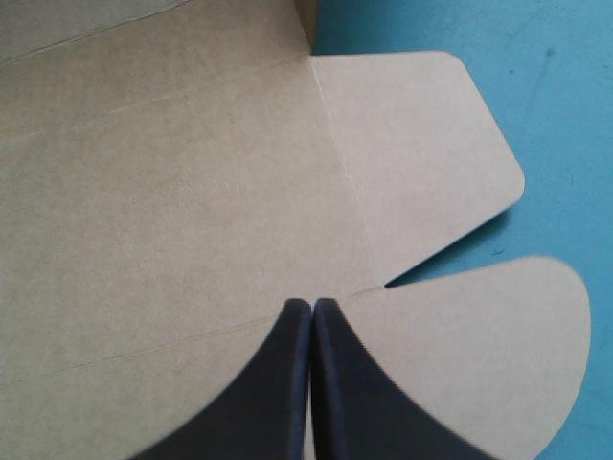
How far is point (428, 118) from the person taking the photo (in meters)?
0.332

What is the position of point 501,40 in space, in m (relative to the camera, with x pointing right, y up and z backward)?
(0.155, 0.132, -0.376)

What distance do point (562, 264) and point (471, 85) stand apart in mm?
147

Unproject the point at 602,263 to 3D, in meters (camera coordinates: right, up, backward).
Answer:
(0.167, -0.031, -0.268)

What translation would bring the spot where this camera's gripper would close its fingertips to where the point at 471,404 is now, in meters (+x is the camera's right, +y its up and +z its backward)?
(0.079, -0.063, -0.108)

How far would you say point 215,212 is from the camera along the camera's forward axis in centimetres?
30.3

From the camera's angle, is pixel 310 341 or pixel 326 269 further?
pixel 326 269

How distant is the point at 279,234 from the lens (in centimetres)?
29.1

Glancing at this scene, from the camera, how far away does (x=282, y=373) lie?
0.274 ft

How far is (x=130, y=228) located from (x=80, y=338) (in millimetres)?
71

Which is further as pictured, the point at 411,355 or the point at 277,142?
the point at 277,142

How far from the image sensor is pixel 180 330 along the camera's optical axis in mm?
261

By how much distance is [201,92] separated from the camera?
0.363m

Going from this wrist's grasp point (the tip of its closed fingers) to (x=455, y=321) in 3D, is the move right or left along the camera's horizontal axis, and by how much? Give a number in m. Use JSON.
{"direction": "right", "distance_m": 0.078}

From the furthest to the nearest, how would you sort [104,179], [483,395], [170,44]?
[170,44] → [104,179] → [483,395]

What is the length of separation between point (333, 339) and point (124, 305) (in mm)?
208

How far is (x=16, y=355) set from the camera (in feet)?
0.860

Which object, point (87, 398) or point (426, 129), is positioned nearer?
point (87, 398)

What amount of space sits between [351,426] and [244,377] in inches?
0.90

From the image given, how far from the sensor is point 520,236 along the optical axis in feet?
0.920

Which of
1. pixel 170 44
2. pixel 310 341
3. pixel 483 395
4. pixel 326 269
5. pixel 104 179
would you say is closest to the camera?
pixel 310 341

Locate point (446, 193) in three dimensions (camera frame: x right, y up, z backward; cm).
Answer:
(8.9, 0.9, -29.7)

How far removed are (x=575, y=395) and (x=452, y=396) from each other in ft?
0.191

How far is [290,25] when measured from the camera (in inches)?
15.46

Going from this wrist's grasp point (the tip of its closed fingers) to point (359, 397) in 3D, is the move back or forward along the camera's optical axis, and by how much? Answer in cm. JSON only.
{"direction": "back", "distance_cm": 4.6}

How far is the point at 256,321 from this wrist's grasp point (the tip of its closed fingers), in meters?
0.145

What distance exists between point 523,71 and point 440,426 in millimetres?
347
